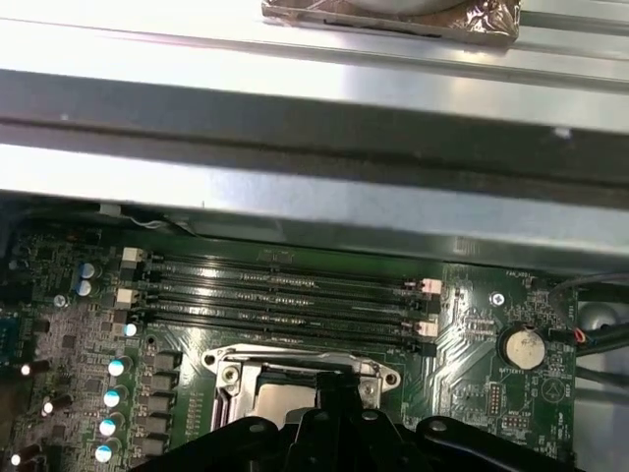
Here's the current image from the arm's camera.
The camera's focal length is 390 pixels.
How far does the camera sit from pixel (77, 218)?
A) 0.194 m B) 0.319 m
A
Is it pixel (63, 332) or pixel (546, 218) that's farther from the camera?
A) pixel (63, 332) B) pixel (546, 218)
A
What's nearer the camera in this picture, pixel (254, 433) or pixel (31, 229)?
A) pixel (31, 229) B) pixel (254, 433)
B
